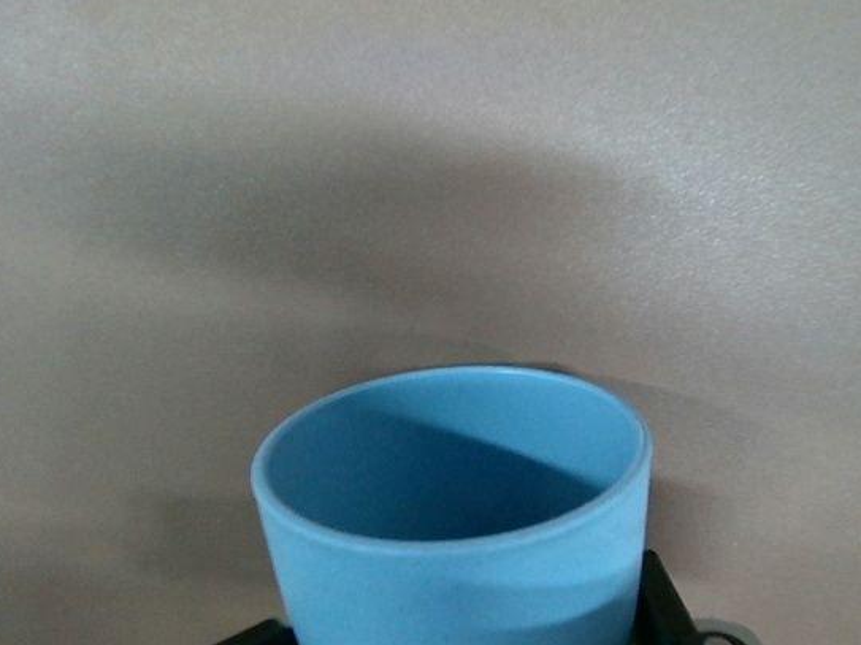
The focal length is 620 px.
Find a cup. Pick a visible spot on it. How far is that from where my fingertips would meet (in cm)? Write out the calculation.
Where the fingertips would meet: pixel (459, 568), depth ≈ 16.4 cm
Cup: pixel (452, 512), depth ≈ 15.8 cm
Forward = object depth - fingertip depth = 15.8 - 16.4 = -0.6 cm
Right of the fingertips ≈ -0.1 cm
Down from the fingertips ≈ -1.6 cm
Distance = √(forward² + right² + down²) = √((-0.6)² + (-0.1)² + (-1.6)²) = 1.7 cm
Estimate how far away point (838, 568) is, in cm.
16.2
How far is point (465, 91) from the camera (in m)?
0.141
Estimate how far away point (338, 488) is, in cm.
13.8
